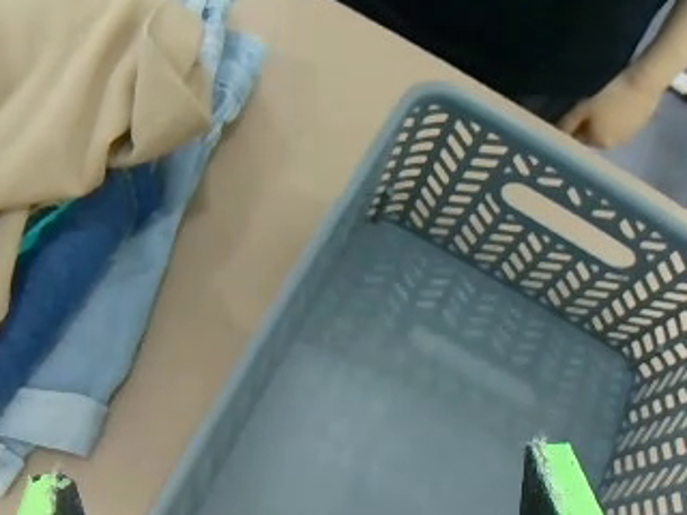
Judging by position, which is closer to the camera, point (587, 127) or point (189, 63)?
point (189, 63)

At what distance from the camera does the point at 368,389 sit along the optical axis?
431mm

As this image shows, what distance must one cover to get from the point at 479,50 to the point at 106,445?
0.47m

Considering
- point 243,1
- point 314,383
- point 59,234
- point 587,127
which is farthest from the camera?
point 587,127

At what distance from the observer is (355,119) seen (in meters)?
0.51

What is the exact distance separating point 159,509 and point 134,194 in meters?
0.19

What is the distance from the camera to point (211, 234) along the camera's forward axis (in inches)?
17.88

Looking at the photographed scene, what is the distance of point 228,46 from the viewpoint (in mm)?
458

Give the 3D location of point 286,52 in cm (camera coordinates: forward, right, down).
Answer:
(52.1, -4.1, -14.0)

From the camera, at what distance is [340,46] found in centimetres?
53.4

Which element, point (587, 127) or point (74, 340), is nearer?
point (74, 340)

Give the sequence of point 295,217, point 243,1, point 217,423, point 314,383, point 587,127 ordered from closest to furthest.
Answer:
1. point 217,423
2. point 314,383
3. point 295,217
4. point 243,1
5. point 587,127

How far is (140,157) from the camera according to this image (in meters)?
0.33

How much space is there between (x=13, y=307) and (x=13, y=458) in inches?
3.07

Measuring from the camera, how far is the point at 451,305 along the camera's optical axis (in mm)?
463

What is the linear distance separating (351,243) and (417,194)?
0.05 meters

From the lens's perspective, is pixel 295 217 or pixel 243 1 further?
pixel 243 1

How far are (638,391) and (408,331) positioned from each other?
0.15 m

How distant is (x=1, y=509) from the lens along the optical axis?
1.196 feet

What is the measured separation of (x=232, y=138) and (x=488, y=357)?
20.7 centimetres

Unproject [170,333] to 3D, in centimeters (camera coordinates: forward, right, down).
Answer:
(42.4, -9.6, 4.1)

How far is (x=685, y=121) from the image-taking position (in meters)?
1.80

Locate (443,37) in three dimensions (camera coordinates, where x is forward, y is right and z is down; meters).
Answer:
(0.674, 0.086, -0.197)
